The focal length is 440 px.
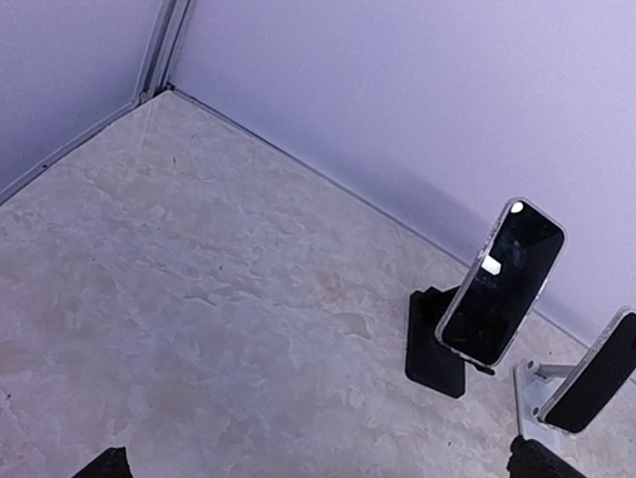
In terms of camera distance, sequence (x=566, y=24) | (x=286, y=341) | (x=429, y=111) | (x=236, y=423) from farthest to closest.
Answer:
(x=429, y=111)
(x=566, y=24)
(x=286, y=341)
(x=236, y=423)

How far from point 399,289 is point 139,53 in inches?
16.90

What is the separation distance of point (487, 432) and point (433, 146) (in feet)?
1.111

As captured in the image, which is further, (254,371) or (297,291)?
(297,291)

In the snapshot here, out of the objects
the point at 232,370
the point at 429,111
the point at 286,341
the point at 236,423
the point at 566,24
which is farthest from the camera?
the point at 429,111

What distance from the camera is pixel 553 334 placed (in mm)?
576

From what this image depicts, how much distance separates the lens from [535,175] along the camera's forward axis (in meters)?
0.509

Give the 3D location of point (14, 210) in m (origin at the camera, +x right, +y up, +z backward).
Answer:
(-0.263, 0.027, -0.322)

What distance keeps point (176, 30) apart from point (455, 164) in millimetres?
394

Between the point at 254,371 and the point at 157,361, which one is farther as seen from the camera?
the point at 254,371

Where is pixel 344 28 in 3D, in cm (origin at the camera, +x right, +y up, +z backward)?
(3.1, 24.5, -47.6)

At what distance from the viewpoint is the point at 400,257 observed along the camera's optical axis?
52.0 centimetres

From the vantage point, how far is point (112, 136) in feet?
1.438

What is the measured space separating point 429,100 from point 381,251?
0.188 m

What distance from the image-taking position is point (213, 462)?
0.889 feet

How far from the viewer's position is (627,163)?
45.9cm

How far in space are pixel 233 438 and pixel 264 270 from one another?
0.544 ft

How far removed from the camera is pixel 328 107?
539 millimetres

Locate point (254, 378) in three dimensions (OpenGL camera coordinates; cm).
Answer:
(-5.0, -10.8, -33.2)

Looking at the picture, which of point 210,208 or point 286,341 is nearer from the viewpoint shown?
point 286,341

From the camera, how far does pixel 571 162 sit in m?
0.485

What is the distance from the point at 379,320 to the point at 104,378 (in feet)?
0.873

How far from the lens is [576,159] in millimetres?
481
